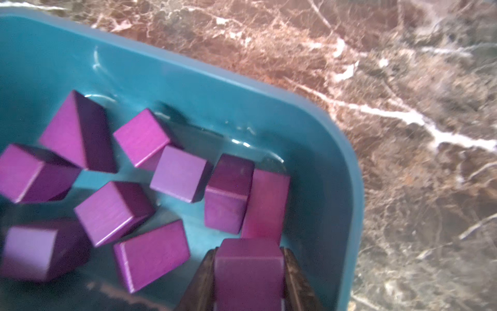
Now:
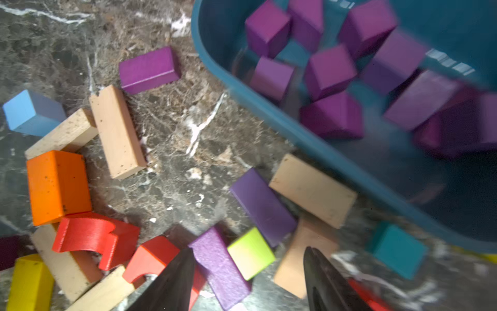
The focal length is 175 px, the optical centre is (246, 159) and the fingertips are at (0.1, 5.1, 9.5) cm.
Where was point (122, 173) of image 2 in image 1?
out of view
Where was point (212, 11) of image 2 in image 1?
out of view
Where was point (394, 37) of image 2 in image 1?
[169, 154]
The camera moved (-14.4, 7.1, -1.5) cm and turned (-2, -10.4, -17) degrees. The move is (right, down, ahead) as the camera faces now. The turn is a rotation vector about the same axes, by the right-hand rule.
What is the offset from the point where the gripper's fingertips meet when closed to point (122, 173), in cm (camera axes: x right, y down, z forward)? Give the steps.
Same point in image 1: out of view, so can't triangulate
Estimated depth ≈ 16.9 cm
Right of the camera = (x − centre x) × depth ÷ focal length = (122 − 246) × 16.9 ÷ 175 = -12.0 cm
Down from the camera = (y − centre y) × depth ÷ focal length = (173 − 159) × 16.9 ÷ 175 = 1.4 cm
Offset = (right, down, depth) − fingertips = (-12.0, 1.4, 16.9) − (0.1, 5.1, 9.5) = (-12.1, -3.7, 7.4) cm
If I closed now, would that point be between the fingertips? no
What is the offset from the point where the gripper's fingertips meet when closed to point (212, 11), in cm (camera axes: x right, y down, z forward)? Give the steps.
Same point in image 1: out of view, so can't triangulate
Estimated depth ≈ 13.2 cm
Right of the camera ≈ -2.5 cm
Down from the camera ≈ -10.4 cm
Offset = (right, down, depth) − fingertips = (-2.5, -10.4, 13.2) − (0.1, 5.1, 9.5) = (-2.6, -15.5, 3.7) cm
If I closed now, would that point be between the fingertips? no
